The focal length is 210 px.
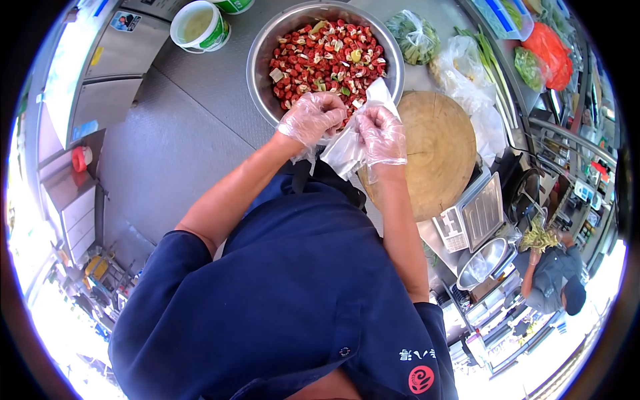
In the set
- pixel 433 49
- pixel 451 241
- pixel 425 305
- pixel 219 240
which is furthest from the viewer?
pixel 451 241

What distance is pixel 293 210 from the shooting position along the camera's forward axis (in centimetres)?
33.8

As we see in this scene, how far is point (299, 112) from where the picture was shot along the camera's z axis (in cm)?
29.3

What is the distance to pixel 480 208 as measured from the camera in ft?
2.049

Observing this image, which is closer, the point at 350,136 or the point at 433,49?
the point at 350,136

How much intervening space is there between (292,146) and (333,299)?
0.225m

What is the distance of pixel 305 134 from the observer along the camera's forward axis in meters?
0.298

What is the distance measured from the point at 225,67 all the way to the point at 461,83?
52.13 inches

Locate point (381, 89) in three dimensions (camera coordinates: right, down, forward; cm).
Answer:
(10.1, -17.0, 29.0)

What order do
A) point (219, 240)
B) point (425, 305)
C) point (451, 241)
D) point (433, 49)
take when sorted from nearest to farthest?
point (425, 305) → point (219, 240) → point (433, 49) → point (451, 241)

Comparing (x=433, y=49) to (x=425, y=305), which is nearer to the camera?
(x=425, y=305)

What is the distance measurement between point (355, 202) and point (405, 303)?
0.271 metres

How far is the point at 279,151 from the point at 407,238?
0.842 ft

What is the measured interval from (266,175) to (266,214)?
0.216 feet

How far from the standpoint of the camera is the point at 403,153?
0.299 m

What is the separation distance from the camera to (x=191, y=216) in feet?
0.984

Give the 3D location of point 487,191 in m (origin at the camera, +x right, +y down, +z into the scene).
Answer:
(0.673, -0.011, 0.613)

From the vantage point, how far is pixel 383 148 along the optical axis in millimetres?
294

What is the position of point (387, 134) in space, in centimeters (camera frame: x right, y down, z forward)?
(10.6, -9.1, 29.3)

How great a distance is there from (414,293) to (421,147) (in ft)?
1.288

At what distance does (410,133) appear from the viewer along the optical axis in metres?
0.500

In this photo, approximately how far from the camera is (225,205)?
30.6cm
